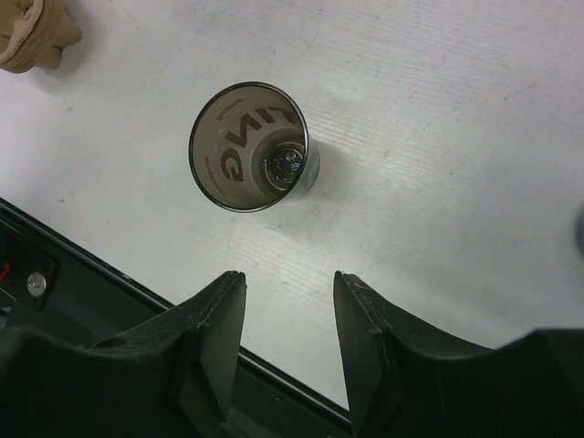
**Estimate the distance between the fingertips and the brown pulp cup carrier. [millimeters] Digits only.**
379

